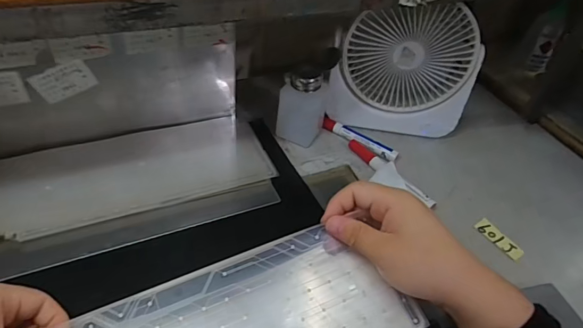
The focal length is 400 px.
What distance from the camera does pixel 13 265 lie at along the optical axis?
37.9 cm

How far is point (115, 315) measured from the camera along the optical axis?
1.013ft

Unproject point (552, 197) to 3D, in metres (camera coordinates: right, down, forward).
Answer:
(0.339, 0.043, 0.515)

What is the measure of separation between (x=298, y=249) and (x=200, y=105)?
28.1 cm

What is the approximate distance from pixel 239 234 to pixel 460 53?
359mm

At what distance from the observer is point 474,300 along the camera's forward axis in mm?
289

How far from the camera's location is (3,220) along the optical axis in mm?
407

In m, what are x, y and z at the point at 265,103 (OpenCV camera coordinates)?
(-0.039, -0.093, 0.606)

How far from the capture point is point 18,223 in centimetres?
40.4

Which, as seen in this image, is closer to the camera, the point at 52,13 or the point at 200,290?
the point at 52,13

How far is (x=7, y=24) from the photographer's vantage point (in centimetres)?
26.0

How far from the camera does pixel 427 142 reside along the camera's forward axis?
23.34 inches

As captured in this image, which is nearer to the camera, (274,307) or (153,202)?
(274,307)

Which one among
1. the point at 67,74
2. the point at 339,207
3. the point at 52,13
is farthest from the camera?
the point at 67,74

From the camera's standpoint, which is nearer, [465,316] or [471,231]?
[465,316]

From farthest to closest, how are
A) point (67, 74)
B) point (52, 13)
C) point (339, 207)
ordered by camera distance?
1. point (67, 74)
2. point (339, 207)
3. point (52, 13)

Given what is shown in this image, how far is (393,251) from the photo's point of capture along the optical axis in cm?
31.2

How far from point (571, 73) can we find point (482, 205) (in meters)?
0.32

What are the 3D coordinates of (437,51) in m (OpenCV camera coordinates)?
(0.185, -0.142, 0.503)

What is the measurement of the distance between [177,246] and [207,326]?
0.547 ft

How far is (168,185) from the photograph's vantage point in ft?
1.50

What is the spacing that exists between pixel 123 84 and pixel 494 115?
0.54 m

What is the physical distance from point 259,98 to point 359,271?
34.6 centimetres
